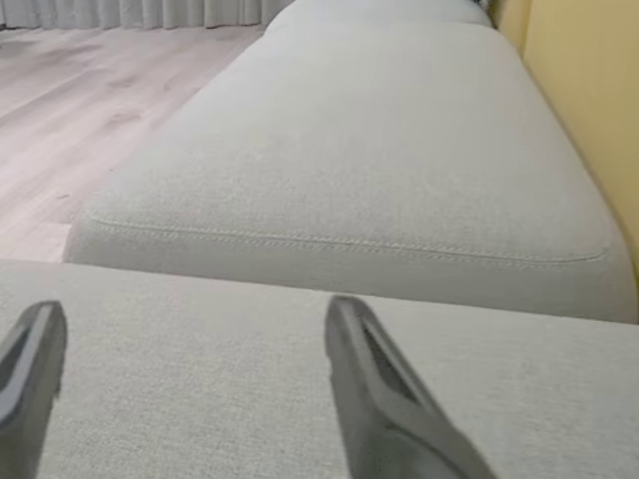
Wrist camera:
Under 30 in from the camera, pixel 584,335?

Yes

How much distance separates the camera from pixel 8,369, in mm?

85 mm

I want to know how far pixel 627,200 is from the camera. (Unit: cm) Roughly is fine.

71 cm

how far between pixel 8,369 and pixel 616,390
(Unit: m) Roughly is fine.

0.35 m

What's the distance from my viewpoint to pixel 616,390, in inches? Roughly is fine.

15 in

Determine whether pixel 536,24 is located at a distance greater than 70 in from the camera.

No

